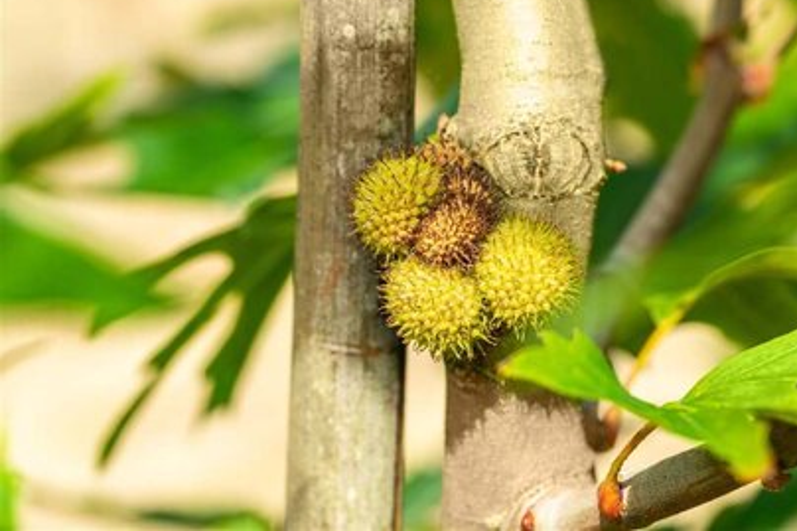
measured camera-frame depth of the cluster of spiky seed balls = 58.1cm
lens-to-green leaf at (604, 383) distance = 51.8cm
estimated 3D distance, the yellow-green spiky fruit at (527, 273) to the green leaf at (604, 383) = 6.0cm
